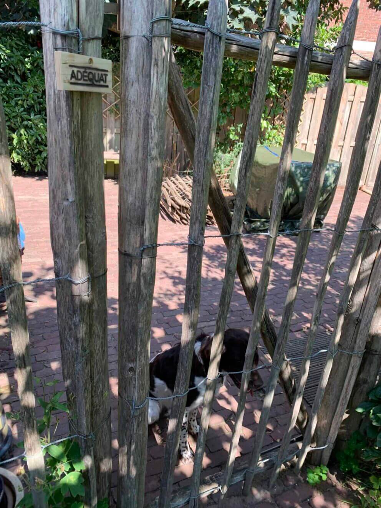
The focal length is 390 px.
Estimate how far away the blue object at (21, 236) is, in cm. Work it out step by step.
Opposite edges: (20, 222), (20, 250)
True span: about 30.7 cm
Span in the image = 250 - 222 = 28 px
Distance from the camera = focal length * true span / span in the image = 390 * 30.7 / 28 = 427.6 cm
